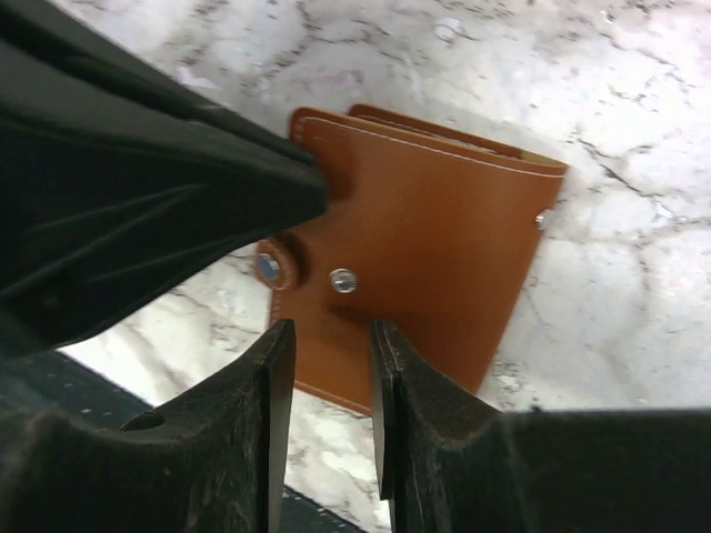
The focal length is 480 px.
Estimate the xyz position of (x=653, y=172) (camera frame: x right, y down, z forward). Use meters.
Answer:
(0.084, -0.026, 0.134)

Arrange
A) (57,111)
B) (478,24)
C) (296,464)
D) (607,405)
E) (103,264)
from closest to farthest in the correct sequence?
(57,111), (103,264), (478,24), (607,405), (296,464)

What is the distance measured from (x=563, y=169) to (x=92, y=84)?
0.391ft

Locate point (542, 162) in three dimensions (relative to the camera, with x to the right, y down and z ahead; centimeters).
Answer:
(5.6, -3.1, 14.4)

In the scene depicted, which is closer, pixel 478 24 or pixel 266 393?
pixel 266 393

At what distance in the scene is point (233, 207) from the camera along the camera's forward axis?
0.120m

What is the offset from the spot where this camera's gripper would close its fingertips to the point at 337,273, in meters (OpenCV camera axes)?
(0.001, -0.017, 0.010)

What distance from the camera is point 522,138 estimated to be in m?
0.145

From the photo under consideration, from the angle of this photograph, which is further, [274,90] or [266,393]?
[274,90]

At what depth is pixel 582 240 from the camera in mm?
148

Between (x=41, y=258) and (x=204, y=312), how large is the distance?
0.407 feet

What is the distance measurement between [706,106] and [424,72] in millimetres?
76

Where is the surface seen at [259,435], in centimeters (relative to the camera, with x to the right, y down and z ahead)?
(-1.8, 3.1, 8.7)

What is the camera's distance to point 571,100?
0.136m

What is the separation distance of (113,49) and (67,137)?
0.034 meters

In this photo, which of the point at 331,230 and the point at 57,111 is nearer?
the point at 57,111

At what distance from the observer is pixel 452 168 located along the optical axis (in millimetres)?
136

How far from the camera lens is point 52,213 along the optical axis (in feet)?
0.326

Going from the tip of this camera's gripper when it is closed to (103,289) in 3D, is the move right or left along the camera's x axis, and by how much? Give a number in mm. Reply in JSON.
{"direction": "left", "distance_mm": 55}

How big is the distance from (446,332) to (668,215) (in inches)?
2.89

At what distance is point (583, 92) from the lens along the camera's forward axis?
135 mm

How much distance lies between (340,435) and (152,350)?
10.8cm

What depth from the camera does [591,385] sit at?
0.531 feet

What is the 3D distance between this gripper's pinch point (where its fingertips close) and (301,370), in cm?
4.1

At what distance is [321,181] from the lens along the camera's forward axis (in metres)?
0.130

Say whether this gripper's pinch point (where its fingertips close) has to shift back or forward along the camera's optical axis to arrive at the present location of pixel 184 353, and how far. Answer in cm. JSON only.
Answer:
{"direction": "forward", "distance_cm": 8.9}

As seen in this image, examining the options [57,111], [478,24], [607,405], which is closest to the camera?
[57,111]
